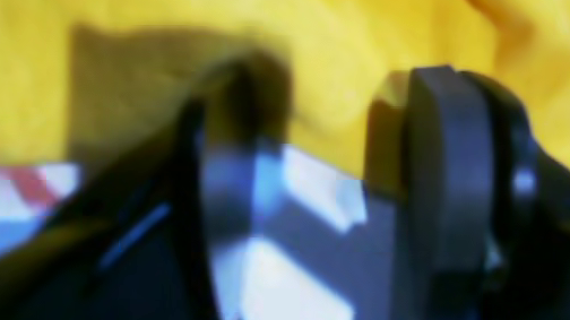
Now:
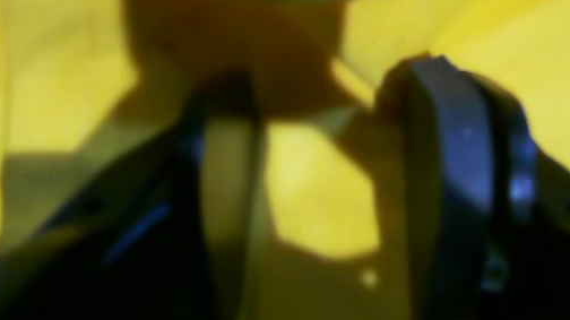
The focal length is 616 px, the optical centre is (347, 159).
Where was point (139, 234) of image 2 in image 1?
on the gripper
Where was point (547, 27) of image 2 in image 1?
out of view
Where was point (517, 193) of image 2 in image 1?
on the gripper
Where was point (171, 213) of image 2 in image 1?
on the gripper
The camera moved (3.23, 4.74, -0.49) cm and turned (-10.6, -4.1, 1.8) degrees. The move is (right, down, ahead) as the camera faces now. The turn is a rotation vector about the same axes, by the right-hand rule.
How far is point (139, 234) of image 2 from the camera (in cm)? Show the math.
Same point in image 1: it moves with the camera, so can't triangulate
Depth ≈ 8.2 cm
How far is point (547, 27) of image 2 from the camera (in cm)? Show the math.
Same point in image 1: out of view, so can't triangulate
Depth ≈ 12.1 cm
